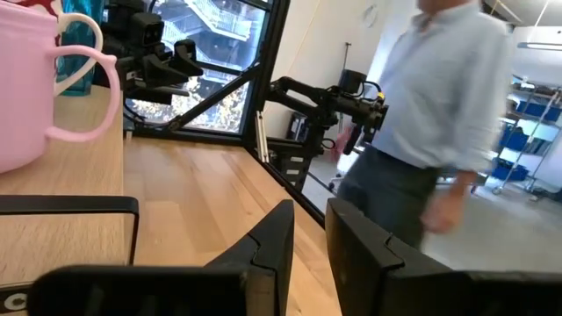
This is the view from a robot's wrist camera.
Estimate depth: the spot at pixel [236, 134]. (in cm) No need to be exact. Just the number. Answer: 85
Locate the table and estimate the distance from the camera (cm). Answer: [202, 193], 52 cm
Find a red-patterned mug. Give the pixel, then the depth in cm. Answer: Red-patterned mug not visible
